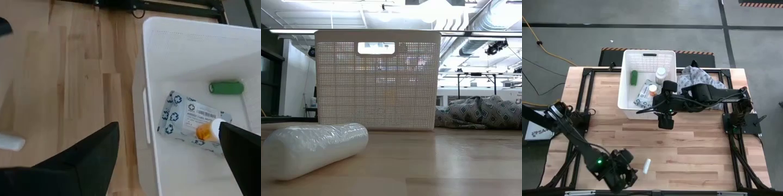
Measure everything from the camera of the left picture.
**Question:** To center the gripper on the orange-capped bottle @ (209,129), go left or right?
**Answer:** Right.

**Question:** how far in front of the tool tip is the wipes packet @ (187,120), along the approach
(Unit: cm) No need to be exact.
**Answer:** 28 cm.

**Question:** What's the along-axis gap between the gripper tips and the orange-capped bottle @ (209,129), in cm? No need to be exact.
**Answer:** 22 cm.

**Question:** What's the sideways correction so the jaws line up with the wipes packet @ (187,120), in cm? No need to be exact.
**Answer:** 7 cm right.

